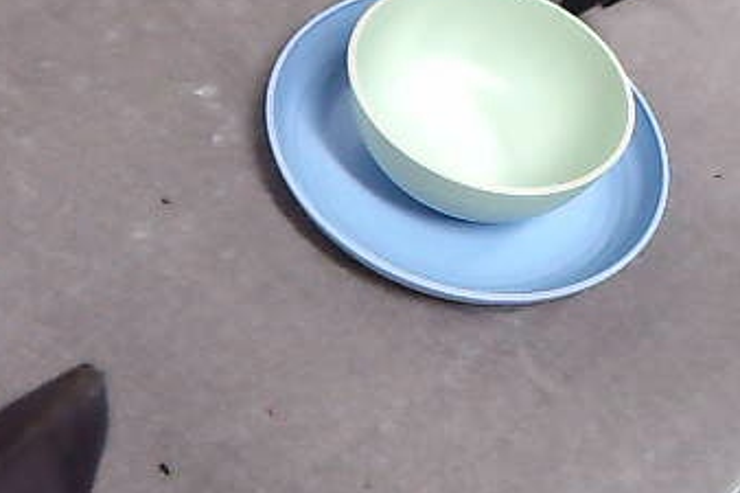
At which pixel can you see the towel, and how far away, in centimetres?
No towel in view.

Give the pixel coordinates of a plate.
x=419, y=246

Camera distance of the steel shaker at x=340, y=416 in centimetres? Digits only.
Not in view.

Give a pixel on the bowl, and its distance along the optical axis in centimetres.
x=487, y=93, 52.2 centimeters

